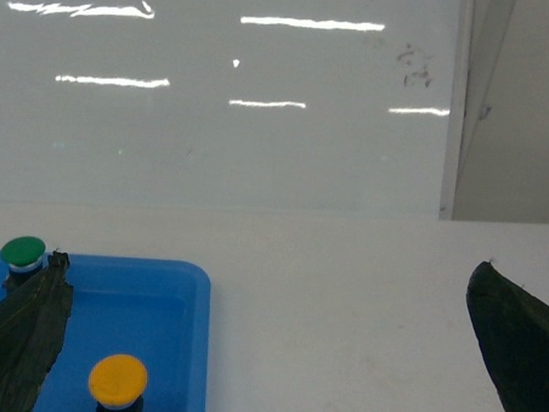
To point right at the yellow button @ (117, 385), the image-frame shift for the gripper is down.
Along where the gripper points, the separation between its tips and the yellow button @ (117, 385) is 13 cm.
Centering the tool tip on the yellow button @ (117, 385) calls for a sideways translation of 8 cm left.
